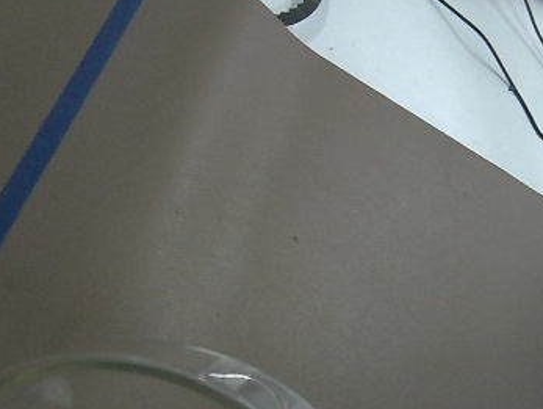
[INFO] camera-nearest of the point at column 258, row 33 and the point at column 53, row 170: the point at column 53, row 170
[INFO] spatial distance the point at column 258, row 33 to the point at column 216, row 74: 4 cm
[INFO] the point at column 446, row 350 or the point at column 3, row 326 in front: the point at column 3, row 326
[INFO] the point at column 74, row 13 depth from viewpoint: 35 cm
